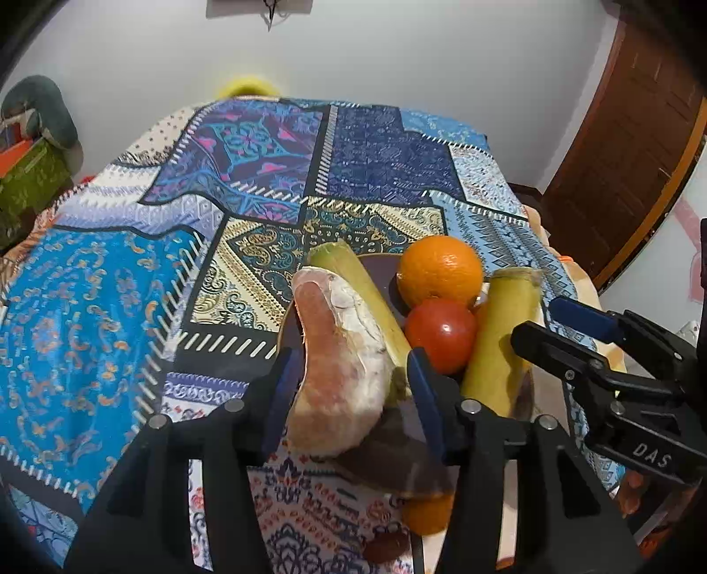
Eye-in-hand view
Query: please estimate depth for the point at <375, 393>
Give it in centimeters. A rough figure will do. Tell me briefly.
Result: The distance between the lens and the point at <375, 393> is 12 centimeters.
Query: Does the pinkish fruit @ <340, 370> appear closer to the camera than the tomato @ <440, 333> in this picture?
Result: yes
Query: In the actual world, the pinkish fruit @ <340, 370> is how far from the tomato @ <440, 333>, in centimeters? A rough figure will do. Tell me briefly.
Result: distance from the pinkish fruit @ <340, 370> to the tomato @ <440, 333> is roughly 6 centimeters
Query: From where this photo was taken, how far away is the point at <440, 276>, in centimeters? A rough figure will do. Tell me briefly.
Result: The estimated depth of the point at <440, 276> from the camera is 17 centimeters.
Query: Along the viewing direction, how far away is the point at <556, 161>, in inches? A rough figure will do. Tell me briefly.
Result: In this image, the depth of the point at <556, 161> is roughly 58 inches.
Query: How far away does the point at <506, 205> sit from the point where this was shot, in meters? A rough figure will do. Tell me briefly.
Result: In this image, the depth of the point at <506, 205> is roughly 0.36 meters.
